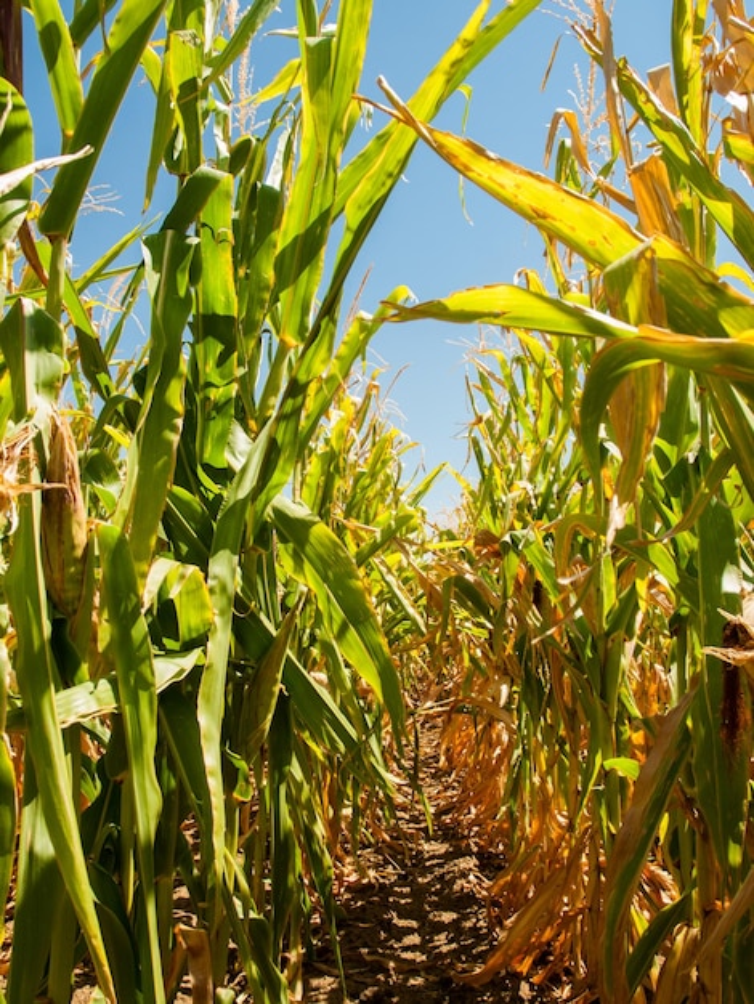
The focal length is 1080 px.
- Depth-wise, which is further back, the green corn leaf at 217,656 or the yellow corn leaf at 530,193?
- The green corn leaf
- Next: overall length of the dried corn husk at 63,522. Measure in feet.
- 0.8 ft
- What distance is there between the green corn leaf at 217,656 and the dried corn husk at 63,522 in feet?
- 0.8 ft
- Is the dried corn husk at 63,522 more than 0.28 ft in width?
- Nope
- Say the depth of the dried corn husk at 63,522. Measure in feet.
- 4.0 ft
